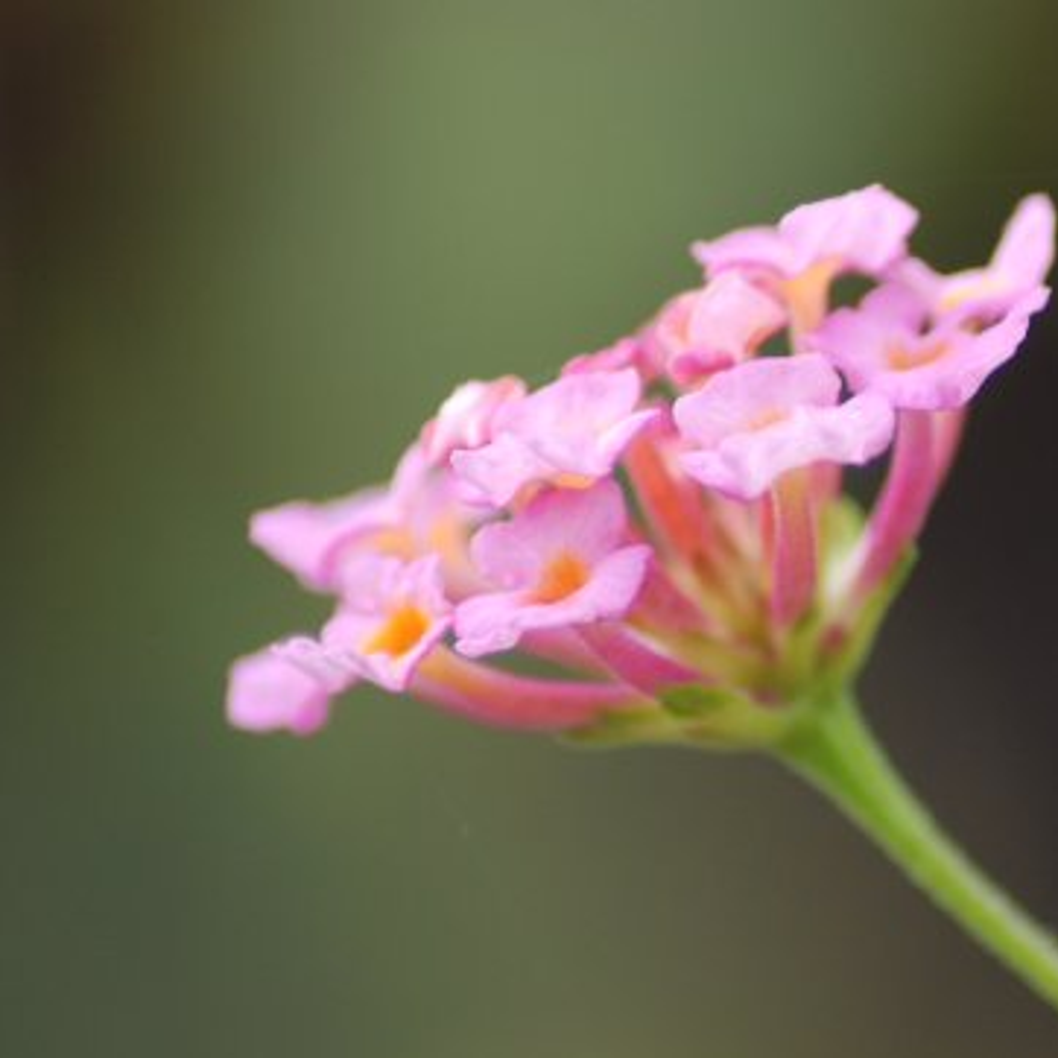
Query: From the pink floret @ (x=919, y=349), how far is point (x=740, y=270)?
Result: approx 0.3 in
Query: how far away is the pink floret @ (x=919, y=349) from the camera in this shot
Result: It's roughly 5.6 in from the lens.
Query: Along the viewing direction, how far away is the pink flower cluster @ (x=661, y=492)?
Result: Depth: 5.9 in.
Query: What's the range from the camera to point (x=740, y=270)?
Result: Roughly 5.7 in from the viewpoint.
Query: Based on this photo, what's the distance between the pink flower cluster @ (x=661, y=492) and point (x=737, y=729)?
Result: I'd say 0.4 in.
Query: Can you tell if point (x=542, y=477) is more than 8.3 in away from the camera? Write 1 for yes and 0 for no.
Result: 0
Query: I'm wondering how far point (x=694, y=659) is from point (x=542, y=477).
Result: Somewhere around 0.6 in.
